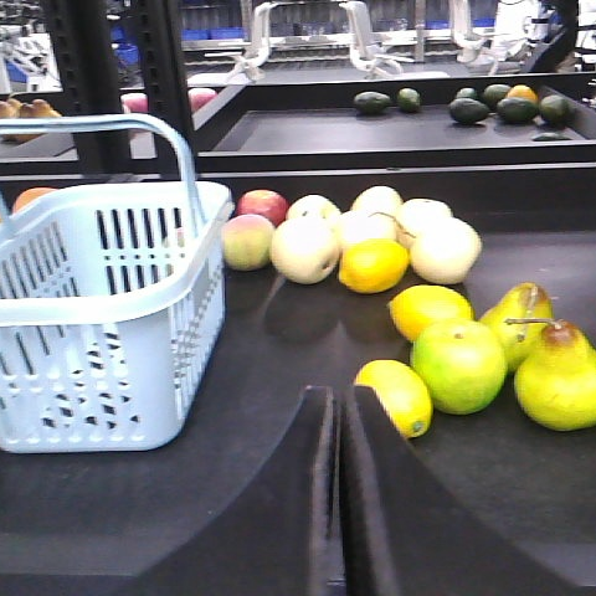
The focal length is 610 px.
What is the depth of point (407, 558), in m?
0.064
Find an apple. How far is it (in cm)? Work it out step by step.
Position in the image: (246, 235)
Edge pixels: (248, 214), (248, 270)
Apparent span = 270 - 214 = 56 px
Physical span ≈ 7.6 cm
Depth = focal length · physical span / apparent span = 610 · 7.6 / 56 = 82.8 cm
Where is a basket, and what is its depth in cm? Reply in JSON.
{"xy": [81, 309], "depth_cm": 41.5}
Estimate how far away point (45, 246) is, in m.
0.623
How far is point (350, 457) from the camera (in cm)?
9.6
